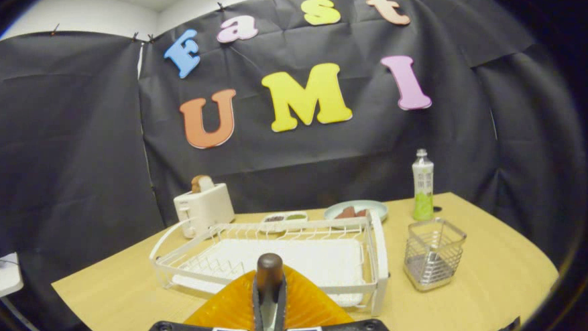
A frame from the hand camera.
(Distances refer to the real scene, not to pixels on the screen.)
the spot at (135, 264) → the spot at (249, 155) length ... 69.5 cm.
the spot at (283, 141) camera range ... 93.1 cm.
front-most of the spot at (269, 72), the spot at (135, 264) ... The spot at (135, 264).
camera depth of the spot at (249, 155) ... 95.8 cm.
